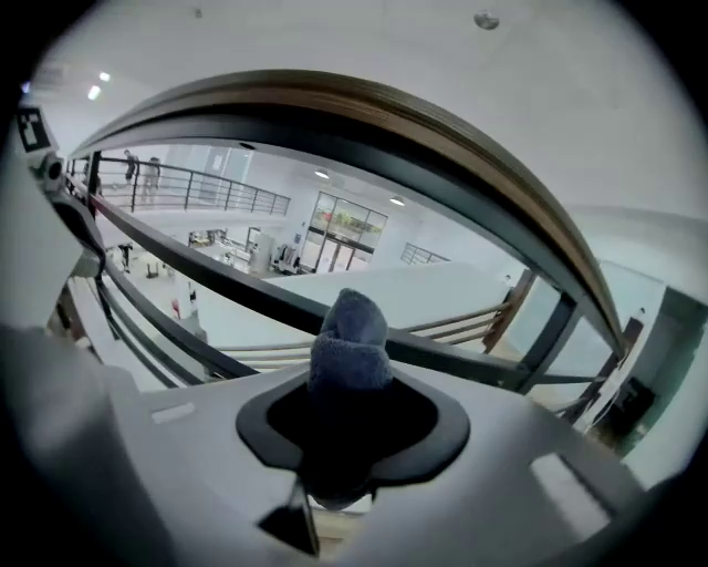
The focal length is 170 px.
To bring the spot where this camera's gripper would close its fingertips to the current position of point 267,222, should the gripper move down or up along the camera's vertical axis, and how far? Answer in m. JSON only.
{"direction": "up", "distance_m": 2.241}

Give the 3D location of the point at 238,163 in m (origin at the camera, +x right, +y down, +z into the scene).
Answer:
(-3.665, -3.579, 3.912)

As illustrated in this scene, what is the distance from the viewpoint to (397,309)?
5.758 feet

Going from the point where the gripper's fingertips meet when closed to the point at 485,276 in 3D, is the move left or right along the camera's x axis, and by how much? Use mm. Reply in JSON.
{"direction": "right", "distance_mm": 1430}

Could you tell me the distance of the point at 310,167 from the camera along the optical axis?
6072 mm

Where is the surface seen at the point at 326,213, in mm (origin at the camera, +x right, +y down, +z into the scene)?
(-1435, -3132, 7557)

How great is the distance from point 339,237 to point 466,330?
7.006 meters

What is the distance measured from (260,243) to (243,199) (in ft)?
9.897

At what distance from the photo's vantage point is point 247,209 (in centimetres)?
484.3

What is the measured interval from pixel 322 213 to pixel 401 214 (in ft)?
12.047

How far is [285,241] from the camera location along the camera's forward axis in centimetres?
780.5

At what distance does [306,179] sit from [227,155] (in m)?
3.622

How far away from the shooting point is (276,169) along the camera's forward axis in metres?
5.324

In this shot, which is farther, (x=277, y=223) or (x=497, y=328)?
(x=277, y=223)

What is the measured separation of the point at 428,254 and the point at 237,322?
5.039 meters

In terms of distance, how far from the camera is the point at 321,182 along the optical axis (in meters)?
6.657

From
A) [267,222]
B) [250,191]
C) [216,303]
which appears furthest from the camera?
[267,222]

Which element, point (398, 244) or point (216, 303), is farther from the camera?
point (398, 244)

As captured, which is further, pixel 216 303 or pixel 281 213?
pixel 281 213

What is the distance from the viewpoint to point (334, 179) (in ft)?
20.553

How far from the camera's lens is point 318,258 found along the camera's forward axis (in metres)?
8.253

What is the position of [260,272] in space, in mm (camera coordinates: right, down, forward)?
(-4808, -316, 7659)

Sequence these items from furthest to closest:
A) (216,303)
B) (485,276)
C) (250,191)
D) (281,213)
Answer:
1. (281,213)
2. (250,191)
3. (216,303)
4. (485,276)

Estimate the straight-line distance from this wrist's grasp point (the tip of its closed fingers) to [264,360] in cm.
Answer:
259.2

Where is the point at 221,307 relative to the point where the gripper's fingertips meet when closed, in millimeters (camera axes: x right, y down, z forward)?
(-1872, 336, 1836)

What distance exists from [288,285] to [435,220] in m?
5.375

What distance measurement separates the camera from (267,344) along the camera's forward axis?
2007 mm
